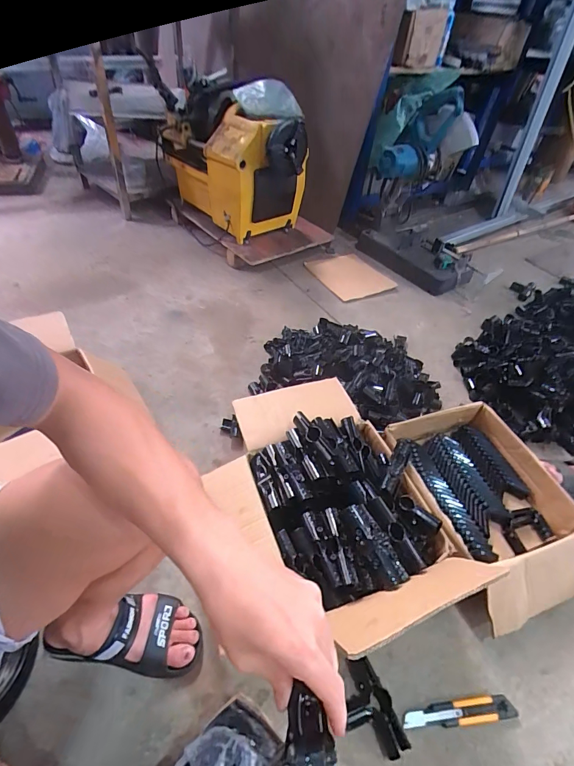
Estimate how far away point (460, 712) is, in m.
0.615
